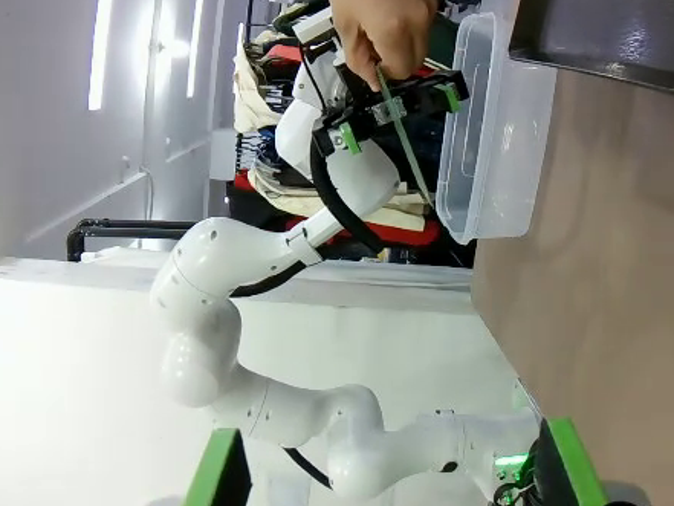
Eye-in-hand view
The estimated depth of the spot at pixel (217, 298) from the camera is 77.0 cm.
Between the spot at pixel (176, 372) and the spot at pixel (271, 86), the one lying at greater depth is the spot at pixel (271, 86).
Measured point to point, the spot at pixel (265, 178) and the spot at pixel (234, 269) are 131.8 cm apart.
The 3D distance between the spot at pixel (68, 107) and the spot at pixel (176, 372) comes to 255.5 cm.
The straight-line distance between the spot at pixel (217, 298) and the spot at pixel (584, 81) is 56.9 cm.
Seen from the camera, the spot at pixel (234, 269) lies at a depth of 75.6 cm.
